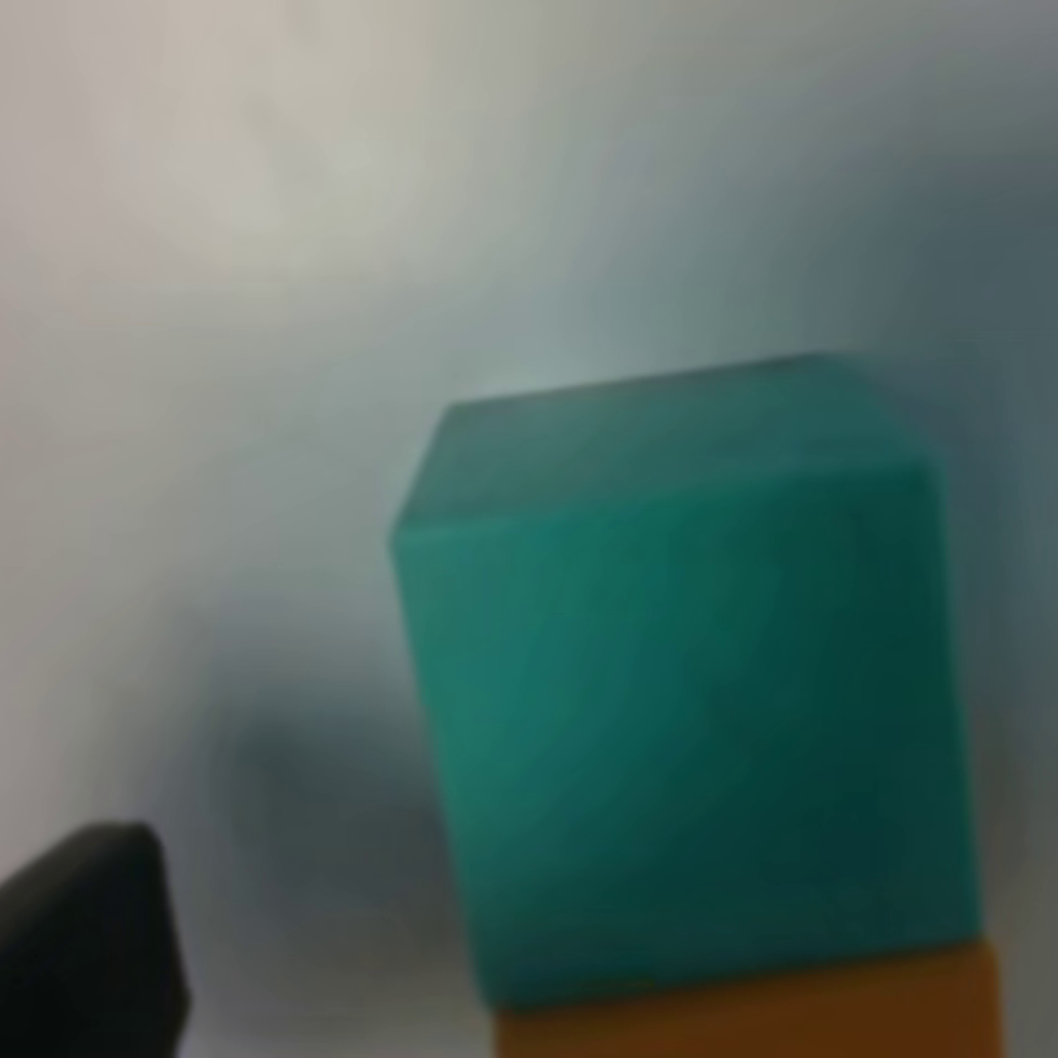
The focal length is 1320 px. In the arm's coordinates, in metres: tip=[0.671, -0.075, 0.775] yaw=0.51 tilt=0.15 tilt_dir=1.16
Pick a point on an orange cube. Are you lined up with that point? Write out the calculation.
Orange cube: pixel (754, 1019)
Where the gripper would land: (701, 878)
Gap right in the image ≈ 0.002 m
Gap up in the image ≈ -0.006 m
Image right, in the arm's axes = (cos(yaw), sin(yaw)) = (cos(0.51), sin(0.51)) = (0.873, 0.488)
Image up, in the arm's axes = (-sin(yaw), cos(yaw)) = (-0.488, 0.873)
Move = gap right * image right + gap up * image up = 0.002 * (0.873, 0.488) + (-0.006) * (-0.488, 0.873) = (0.005, -0.004) m
New position = tip + move = (0.671, -0.075) + (0.005, -0.004) = (0.676, -0.079) m
Distance to move = sqrt(0.005^2 + (-0.004)^2) = 0.006 m
Lined up (within 0.02 m)? 0.006 < 0.02, so yes
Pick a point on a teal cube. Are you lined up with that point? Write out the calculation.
Teal cube: pixel (688, 684)
Where the gripper would land: (701, 878)
Gap right in the image ≈ -0.003 m
Gap up in the image ≈ 0.022 m
Image right, in the arm's axes = (cos(yaw), sin(yaw)) = (cos(0.51), sin(0.51)) = (0.873, 0.488)
Image up, in the arm's axes = (-sin(yaw), cos(yaw)) = (-0.488, 0.873)
Move = gap right * image right + gap up * image up = -0.003 * (0.873, 0.488) + 0.022 * (-0.488, 0.873) = (-0.013, 0.018) m
New position = tip + move = (0.671, -0.075) + (-0.013, 0.018) = (0.658, -0.057) m
Distance to move = sqrt((-0.013)^2 + 0.018^2) = 0.022 m
Lined up (within 0.02 m)? 0.022 >= 0.02, so no
